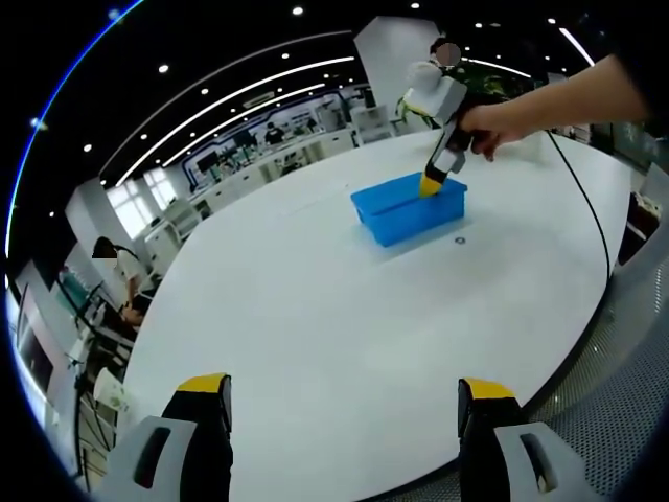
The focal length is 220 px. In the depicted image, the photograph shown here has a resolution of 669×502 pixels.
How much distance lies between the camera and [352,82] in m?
4.087

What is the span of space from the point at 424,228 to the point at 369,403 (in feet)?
0.830

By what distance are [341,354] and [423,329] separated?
85 millimetres

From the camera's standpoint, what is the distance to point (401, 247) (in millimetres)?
308

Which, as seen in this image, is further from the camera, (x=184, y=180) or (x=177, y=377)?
(x=184, y=180)

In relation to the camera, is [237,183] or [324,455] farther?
[237,183]

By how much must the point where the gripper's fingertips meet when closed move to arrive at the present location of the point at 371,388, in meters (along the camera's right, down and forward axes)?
(0.018, 0.043, 0.060)

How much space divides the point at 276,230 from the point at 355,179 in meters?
0.281

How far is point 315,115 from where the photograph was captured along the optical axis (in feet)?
14.145

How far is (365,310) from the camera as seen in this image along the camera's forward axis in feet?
0.802

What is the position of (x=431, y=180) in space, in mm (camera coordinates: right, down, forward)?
(116, -128, 272)

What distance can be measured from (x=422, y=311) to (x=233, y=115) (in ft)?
19.998

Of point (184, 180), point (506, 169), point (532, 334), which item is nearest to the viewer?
point (532, 334)

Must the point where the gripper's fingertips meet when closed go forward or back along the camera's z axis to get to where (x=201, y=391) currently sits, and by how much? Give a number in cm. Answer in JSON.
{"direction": "back", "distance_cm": 4.3}

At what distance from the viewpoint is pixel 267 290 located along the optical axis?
328 mm

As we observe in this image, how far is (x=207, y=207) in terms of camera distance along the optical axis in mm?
2363

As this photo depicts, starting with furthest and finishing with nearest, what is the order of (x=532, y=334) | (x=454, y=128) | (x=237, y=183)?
(x=237, y=183) → (x=454, y=128) → (x=532, y=334)

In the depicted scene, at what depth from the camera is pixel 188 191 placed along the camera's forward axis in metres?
4.469

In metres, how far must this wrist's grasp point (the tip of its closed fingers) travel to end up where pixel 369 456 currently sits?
0.087

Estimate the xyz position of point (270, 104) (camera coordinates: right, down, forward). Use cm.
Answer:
(-188.0, -409.4, 397.0)

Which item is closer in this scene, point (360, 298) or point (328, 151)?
point (360, 298)

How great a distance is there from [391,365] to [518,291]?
0.163 metres

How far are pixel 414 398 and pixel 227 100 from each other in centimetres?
579.7

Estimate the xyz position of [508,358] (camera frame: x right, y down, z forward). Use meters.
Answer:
(0.144, 0.076, 0.149)

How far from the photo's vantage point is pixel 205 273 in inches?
18.11

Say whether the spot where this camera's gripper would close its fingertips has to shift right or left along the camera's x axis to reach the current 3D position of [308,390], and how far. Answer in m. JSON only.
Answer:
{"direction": "left", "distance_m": 0.041}

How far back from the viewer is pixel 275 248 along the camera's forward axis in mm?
423
